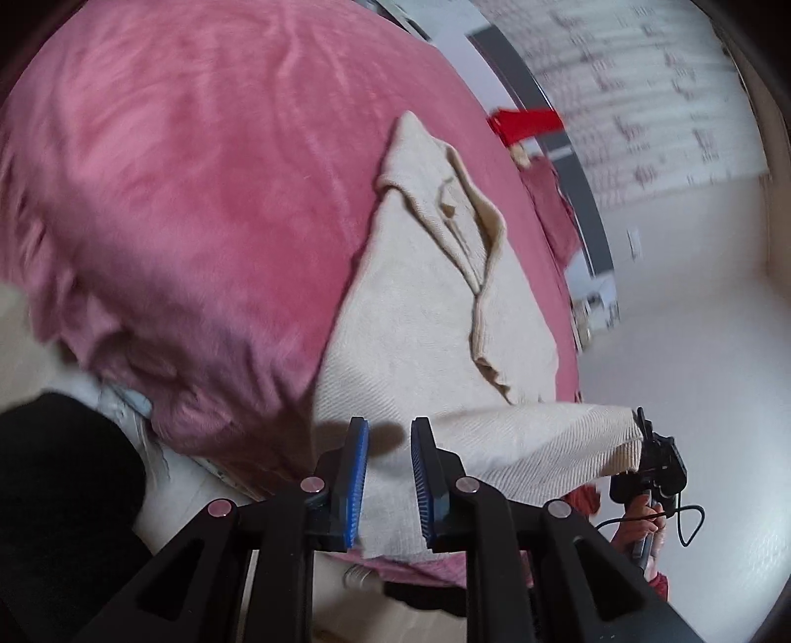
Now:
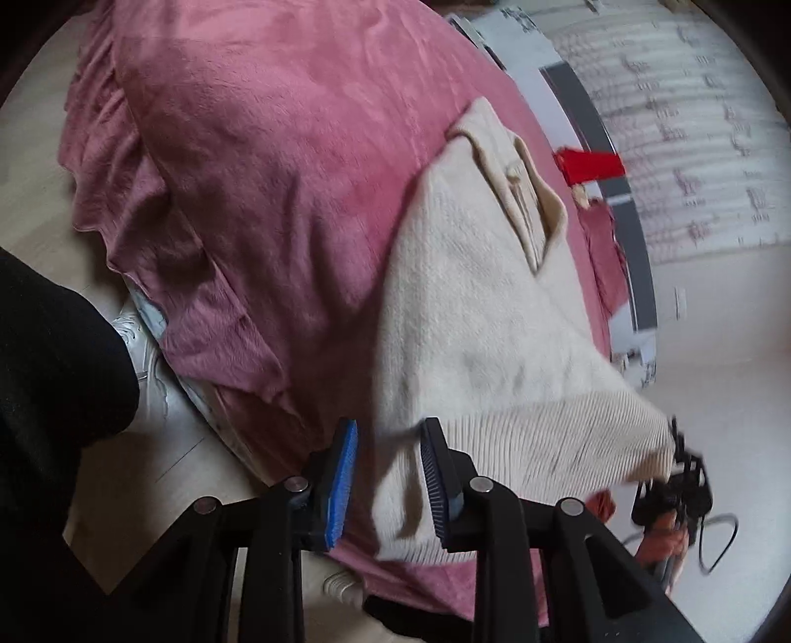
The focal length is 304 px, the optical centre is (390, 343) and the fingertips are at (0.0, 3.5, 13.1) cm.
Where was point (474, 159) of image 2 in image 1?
[406, 208]
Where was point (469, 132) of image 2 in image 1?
[398, 182]
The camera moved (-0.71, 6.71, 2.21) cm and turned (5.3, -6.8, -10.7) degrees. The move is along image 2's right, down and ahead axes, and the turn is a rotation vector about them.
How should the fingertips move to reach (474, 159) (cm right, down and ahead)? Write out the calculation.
Match in image 1: (406, 208)
Lens distortion: too large to triangulate
Estimated depth ≈ 19.2 cm
Right of the camera ≈ 6.3 cm
Down from the camera ≈ -13.8 cm
Offset = (right, down, depth) − fingertips = (6.3, -13.8, 19.2) − (0.0, 3.5, 13.1) = (6.3, -17.3, 6.1) cm
If I closed now, would that point be between the fingertips? no
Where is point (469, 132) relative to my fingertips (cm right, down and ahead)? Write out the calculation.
Match in image 1: (398, 182)
Lens distortion: too large to triangulate
Estimated depth ≈ 18.9 cm
Right of the camera ≈ 6.1 cm
Down from the camera ≈ -16.4 cm
Offset = (right, down, depth) − fingertips = (6.1, -16.4, 18.9) − (0.0, 3.5, 13.1) = (6.1, -19.9, 5.8) cm
If I closed now, would that point be between the fingertips? no
